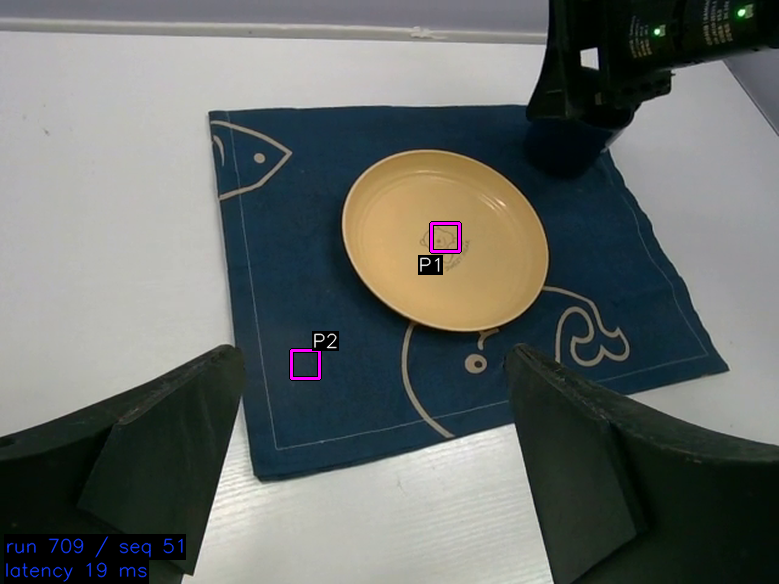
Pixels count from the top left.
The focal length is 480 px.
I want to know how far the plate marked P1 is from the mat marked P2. ~185 millimetres
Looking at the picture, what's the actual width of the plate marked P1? ~199 millimetres
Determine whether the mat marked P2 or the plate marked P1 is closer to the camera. the mat
